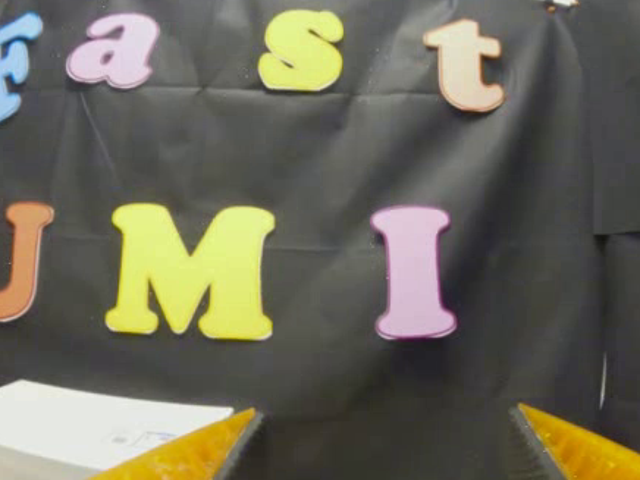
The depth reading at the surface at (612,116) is 0.85 m.
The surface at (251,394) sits 0.91 m from the camera.
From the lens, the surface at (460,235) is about 0.93 m away.
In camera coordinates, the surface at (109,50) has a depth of 0.98 m.
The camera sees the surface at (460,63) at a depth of 1.00 m.
